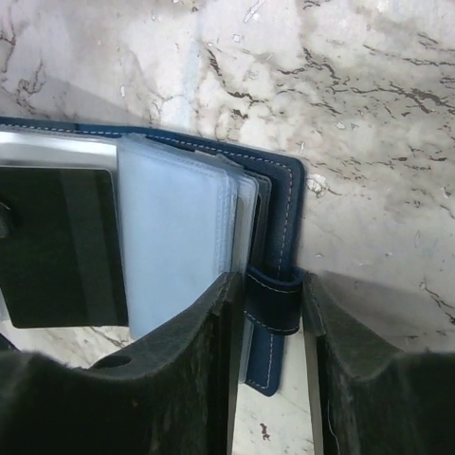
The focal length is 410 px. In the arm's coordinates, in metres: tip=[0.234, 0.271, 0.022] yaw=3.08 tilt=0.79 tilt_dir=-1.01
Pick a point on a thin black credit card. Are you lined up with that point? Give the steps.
Thin black credit card: pixel (58, 246)
Spot straight below the gripper: (272, 281)
Offset right in the picture ~ -0.094 m
Offset up in the picture ~ 0.005 m
Picture right, in the arm's axes = (cos(yaw), sin(yaw)) = (cos(3.08), sin(3.08)) = (-0.998, 0.062)
Picture up, in the arm's axes = (-sin(yaw), cos(yaw)) = (-0.062, -0.998)
Move = offset right * picture right + offset up * picture up = -0.094 * (-0.998, 0.062) + 0.005 * (-0.062, -0.998) = (0.094, -0.011) m
New position = tip + move = (0.234, 0.271) + (0.094, -0.011) = (0.328, 0.260) m
Distance to move = sqrt(0.094**2 + (-0.011)**2) = 0.095 m
Lined up (within 0.02 m)? 0.095 >= 0.02, so no
